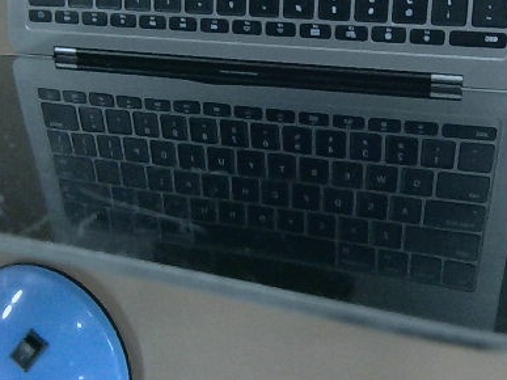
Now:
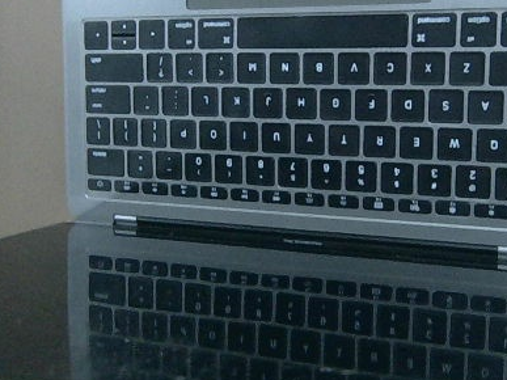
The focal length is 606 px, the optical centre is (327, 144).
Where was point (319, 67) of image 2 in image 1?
out of view
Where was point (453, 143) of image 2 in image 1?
out of view
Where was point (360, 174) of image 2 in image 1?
[298, 0]
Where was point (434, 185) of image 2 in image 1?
[371, 10]
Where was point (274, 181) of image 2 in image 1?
[212, 9]
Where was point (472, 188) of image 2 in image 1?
[408, 12]
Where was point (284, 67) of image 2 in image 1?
out of view
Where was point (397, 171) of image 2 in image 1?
out of view
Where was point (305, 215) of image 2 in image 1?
[243, 44]
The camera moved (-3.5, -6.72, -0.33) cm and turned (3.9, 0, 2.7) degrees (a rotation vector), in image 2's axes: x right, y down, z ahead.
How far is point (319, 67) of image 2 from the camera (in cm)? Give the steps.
In image 1: out of view, so can't triangulate
Estimated depth ≈ 31.8 cm
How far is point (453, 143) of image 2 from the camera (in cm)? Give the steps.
In image 1: out of view, so can't triangulate
Estimated depth ≈ 30.2 cm
